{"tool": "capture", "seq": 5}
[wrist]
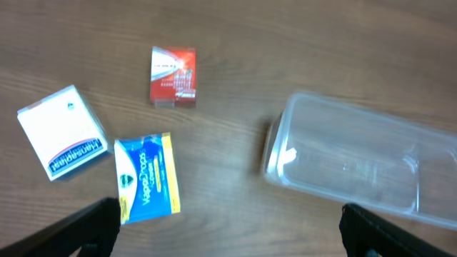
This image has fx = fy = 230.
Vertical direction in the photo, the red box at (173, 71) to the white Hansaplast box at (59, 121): down.
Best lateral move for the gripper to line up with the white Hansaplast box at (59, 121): left.
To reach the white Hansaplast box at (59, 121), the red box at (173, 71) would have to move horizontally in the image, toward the left.
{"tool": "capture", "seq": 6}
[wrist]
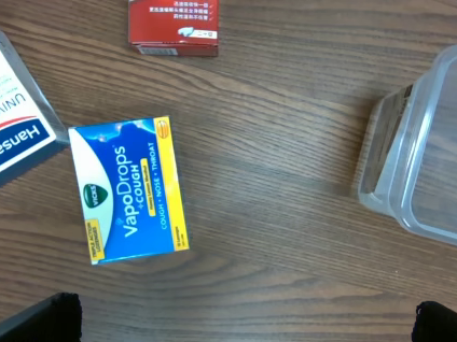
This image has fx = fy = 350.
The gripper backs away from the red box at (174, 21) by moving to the right.
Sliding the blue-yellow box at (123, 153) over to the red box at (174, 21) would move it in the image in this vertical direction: up.
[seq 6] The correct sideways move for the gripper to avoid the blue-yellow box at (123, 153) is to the right.
